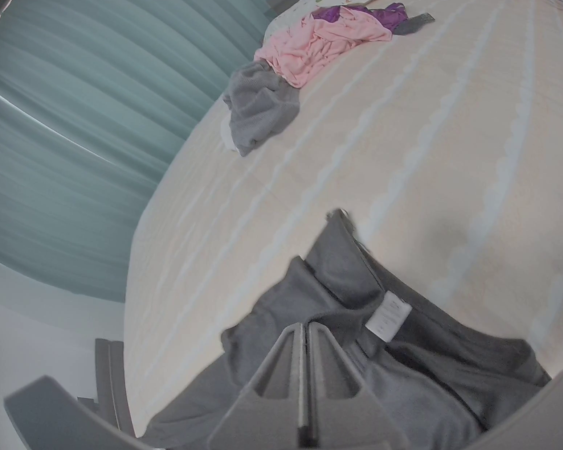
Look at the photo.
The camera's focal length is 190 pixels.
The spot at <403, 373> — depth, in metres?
Depth: 0.076m.
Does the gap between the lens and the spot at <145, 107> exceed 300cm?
no
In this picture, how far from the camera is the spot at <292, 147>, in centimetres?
Depth: 26.1cm.
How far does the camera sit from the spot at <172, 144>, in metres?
Approximately 1.250m.
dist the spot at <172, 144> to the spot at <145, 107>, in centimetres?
Close to 33.5cm.
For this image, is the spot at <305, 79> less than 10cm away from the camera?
no
